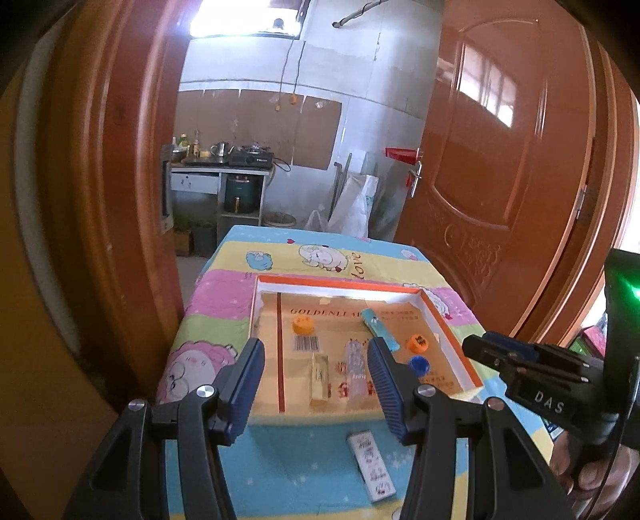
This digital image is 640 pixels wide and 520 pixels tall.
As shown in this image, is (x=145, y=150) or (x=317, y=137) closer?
(x=145, y=150)

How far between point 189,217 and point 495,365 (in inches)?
84.98

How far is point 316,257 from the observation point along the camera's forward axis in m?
0.527

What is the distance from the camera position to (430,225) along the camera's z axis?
3.189ft

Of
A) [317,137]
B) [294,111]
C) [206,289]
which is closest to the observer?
[206,289]

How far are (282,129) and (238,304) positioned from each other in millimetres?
1983

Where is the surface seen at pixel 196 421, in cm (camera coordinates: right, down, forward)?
(-3.7, 4.3, 5.9)

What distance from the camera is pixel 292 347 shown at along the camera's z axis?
302 millimetres

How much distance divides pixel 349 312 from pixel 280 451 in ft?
0.794

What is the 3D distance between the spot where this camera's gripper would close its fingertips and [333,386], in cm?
16.4

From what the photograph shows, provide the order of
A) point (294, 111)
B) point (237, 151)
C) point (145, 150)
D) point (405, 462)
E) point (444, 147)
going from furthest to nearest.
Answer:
point (294, 111) > point (237, 151) > point (444, 147) > point (405, 462) > point (145, 150)

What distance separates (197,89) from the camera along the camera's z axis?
1.461 meters

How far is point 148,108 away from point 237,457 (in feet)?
1.059

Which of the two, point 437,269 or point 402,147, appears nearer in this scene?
point 437,269

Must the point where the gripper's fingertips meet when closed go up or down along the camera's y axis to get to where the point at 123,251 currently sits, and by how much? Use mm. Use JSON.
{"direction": "up", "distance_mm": 60}

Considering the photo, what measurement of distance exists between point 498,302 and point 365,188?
1098mm

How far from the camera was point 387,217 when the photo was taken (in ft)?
5.715

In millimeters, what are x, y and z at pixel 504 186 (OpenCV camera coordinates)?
(587, -291, 565)

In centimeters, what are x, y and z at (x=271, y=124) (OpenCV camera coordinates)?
(-40.2, -133.1, 177.9)

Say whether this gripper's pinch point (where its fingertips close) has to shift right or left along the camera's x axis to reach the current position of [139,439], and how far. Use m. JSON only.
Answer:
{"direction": "left", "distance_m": 0.053}

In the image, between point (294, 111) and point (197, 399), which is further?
point (294, 111)

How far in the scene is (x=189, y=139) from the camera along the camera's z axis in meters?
1.708

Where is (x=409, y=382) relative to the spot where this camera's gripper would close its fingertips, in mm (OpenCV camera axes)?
(34, 4, -49)

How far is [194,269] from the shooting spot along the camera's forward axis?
66.97 inches

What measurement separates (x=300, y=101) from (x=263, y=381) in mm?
2184

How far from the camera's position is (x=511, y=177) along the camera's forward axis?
0.532 metres

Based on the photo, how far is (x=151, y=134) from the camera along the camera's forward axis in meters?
0.157
